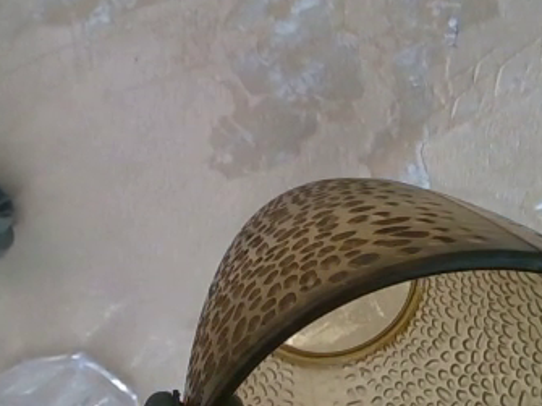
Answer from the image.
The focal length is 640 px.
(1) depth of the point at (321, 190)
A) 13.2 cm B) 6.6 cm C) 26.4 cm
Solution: A) 13.2 cm
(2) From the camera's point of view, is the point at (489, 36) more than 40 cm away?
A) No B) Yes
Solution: A) No
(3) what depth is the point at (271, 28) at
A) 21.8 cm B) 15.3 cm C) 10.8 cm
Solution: A) 21.8 cm
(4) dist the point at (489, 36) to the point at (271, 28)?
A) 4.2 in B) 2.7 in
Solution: B) 2.7 in
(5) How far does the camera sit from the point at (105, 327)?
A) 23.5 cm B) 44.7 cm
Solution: A) 23.5 cm
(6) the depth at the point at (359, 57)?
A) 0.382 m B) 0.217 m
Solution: B) 0.217 m
